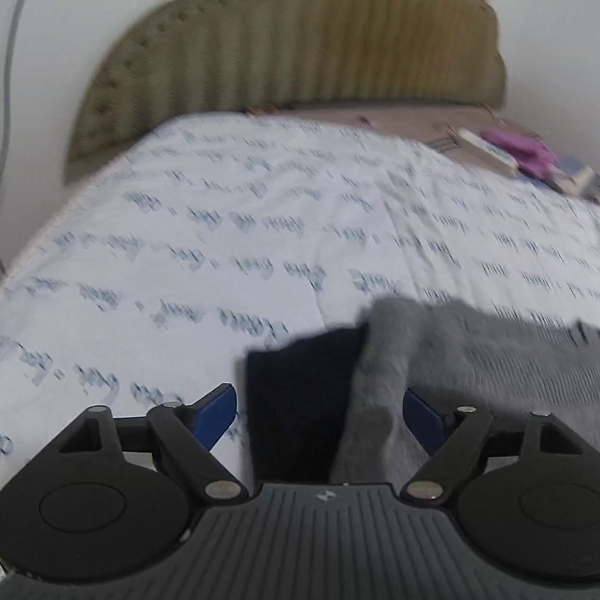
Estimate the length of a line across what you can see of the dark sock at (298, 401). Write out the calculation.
Real span ≈ 5.8 cm
Opposite edges: (245, 400), (349, 403)
Span in the image = √((349 - 245)² + (403 - 400)²) = 104 px
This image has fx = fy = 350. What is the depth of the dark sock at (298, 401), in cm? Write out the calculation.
Depth = focal length × real span / span in the image = 350 × 5.8 / 104 = 19.5 cm
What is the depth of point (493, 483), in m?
0.059
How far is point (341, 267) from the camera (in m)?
0.295
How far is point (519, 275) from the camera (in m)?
0.342
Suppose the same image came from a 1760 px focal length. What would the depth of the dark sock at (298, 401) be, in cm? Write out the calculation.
Depth = focal length × real span / span in the image = 1760 × 5.8 / 104 = 98.2 cm
